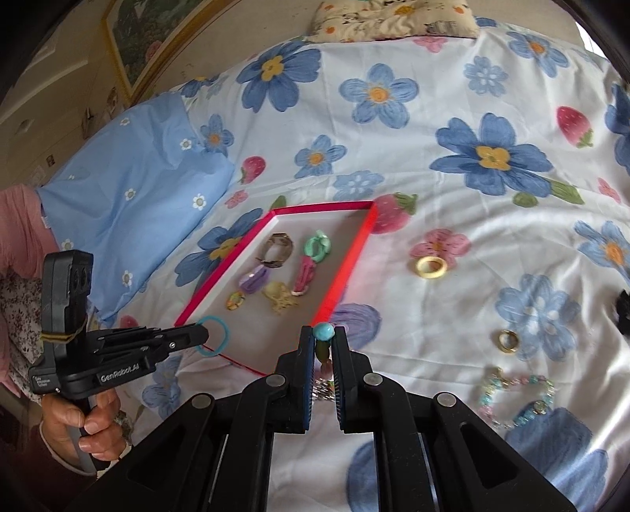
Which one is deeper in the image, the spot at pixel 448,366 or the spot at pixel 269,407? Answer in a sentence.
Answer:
The spot at pixel 448,366 is further away.
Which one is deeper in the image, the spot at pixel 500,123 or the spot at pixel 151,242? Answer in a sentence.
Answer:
The spot at pixel 151,242 is further away.
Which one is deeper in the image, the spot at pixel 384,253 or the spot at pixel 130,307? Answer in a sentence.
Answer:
The spot at pixel 130,307 is further away.
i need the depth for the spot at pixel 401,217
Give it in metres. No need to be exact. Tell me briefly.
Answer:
Depth: 0.37 metres.
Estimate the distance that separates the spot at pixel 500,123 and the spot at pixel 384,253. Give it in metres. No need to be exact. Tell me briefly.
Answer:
Around 0.44 metres.
